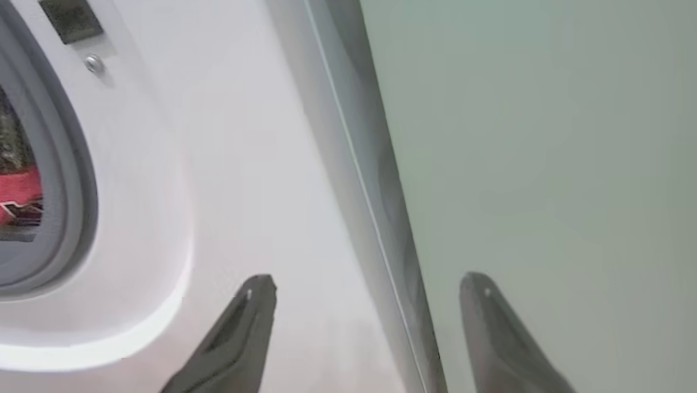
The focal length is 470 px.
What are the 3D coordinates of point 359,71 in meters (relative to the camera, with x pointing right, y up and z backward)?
(0.006, 0.061, -0.241)

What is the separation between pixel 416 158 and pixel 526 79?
0.07 meters

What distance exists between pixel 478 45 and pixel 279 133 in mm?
102

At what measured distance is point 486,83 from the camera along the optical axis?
0.743ft

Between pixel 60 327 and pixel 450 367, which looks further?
pixel 60 327

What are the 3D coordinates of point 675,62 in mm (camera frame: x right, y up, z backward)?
(148, 60, -210)

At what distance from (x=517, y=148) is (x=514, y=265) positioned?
0.280 feet

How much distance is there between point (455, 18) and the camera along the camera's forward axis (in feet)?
0.69

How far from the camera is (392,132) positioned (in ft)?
0.81

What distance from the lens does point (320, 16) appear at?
0.22 m

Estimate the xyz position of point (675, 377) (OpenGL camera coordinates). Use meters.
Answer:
(0.259, -0.142, -0.340)

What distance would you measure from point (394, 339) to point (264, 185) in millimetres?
158

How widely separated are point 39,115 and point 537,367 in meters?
0.30

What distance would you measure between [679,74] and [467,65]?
97 millimetres

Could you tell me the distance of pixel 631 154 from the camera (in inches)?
9.36

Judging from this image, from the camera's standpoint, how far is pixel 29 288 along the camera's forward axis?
0.38 meters

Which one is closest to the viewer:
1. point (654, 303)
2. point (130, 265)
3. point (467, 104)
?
point (467, 104)

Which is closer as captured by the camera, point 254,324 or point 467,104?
point 254,324

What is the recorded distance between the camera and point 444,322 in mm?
330

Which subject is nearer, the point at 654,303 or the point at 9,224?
the point at 654,303

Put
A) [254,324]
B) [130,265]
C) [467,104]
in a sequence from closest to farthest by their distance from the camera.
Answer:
[254,324] → [467,104] → [130,265]

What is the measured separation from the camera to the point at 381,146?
265 millimetres

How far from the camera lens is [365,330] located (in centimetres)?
32.7
